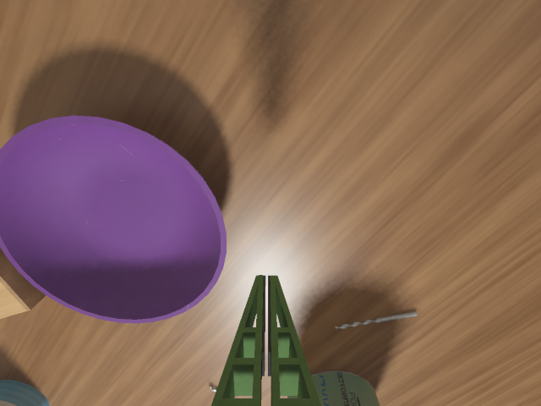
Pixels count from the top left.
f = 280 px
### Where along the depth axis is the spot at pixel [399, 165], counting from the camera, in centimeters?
approximately 15.3 centimeters

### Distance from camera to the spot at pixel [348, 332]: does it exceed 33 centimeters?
no

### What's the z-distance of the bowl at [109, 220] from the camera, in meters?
approximately 0.163 meters

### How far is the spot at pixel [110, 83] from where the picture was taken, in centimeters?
approximately 13.7 centimeters

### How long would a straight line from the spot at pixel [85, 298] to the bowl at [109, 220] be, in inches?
approximately 1.9 inches

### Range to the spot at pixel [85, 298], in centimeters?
approximately 16.1 centimeters

